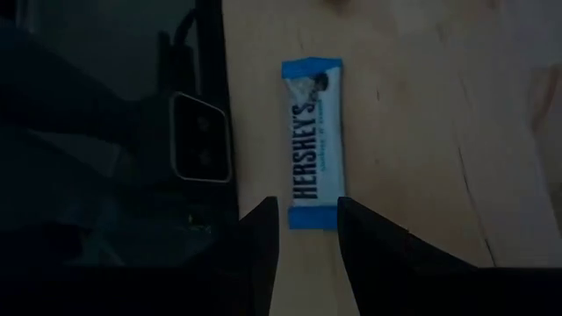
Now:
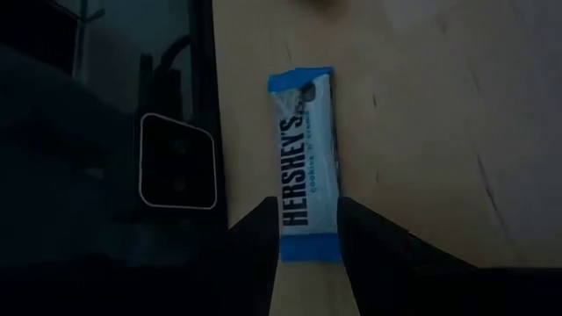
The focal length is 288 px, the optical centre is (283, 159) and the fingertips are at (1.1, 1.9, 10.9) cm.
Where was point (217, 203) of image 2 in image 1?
[231, 178]
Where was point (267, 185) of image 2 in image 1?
[278, 166]
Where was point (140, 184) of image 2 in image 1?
[174, 158]
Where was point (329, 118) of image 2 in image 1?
[338, 108]
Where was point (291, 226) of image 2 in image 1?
[302, 198]
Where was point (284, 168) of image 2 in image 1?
[296, 149]
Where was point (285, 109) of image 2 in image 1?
[299, 95]
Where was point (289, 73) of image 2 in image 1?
[302, 61]
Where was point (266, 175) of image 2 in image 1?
[276, 155]
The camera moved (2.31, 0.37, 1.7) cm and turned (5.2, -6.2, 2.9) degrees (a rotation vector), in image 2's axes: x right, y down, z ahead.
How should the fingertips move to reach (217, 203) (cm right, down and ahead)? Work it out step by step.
Match in image 1: (231, 178)
Lens distortion: small
Corrected for the turn = (231, 178) rotated by (-5.2, 6.2, -2.9) degrees = (264, 206)
Shift in x = 264 − 217 = 47 px
Pixels from centre = 264 − 283 = -19 px
Depth = (focal length × move right − pixels from centre × move ahead) ÷ shift = (288 × 2.31 − (-19) × 1.7) ÷ 47 = (665.28 − (-32.3)) ÷ 47 = 697.58 ÷ 47 = 14.8 cm
Right of the camera = (x − centre x) × depth ÷ focal length = (217 − 283) × 14.8 ÷ 288 = -3.4 cm
Down from the camera = (y − centre y) × depth ÷ focal length = (203 − 159) × 14.8 ÷ 288 = 2.3 cm
Offset = (right, down, depth) − fingertips = (-3.4, 2.3, 14.8) − (1.1, 1.9, 10.9) = (-4.5, 0.4, 3.9) cm
Would the fingertips close on that exact spot? no
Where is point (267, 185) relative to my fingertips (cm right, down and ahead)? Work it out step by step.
Match in image 1: (278, 166)
Lens distortion: small
Corrected for the turn = (278, 166) rotated by (-5.2, 6.2, -2.9) degrees = (310, 192)
Shift in x = 310 − 267 = 43 px
Pixels from centre = 310 − 283 = 27 px
Depth = (focal length × move right − pixels from centre × move ahead) ÷ shift = (288 × 2.31 − 27 × 1.7) ÷ 43 = (665.28 − 45.9) ÷ 43 = 619.38 ÷ 43 = 14.4 cm
Right of the camera = (x − centre x) × depth ÷ focal length = (267 − 283) × 14.4 ÷ 288 = -0.8 cm
Down from the camera = (y − centre y) × depth ÷ focal length = (185 − 159) × 14.4 ÷ 288 = 1.3 cm
Offset = (right, down, depth) − fingertips = (-0.8, 1.3, 14.4) − (1.1, 1.9, 10.9) = (-1.9, -0.6, 3.5) cm
Would the fingertips close on that exact spot? no
